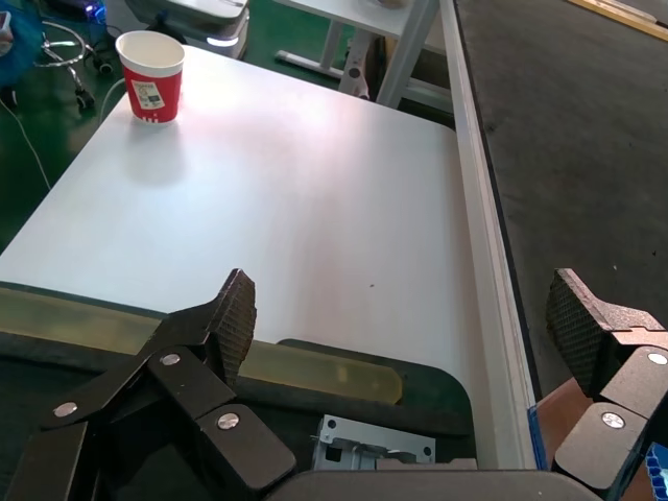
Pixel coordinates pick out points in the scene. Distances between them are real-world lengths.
**How far do you reckon pixel (112, 354) is from pixel (158, 232)?**
202 mm

**How far does pixel (429, 407) lie from the point of view of this shot?**
456 mm

**Tell me the distance from the viewpoint to pixel (158, 232).**
573 mm

**Tell me the distance from the viewpoint to pixel (299, 337).**
513 mm

**How far is pixel (624, 86) from me, looking through this camera?**
716 mm

**Compute the depth of pixel (23, 78) in camera coordinates.**
1873 mm

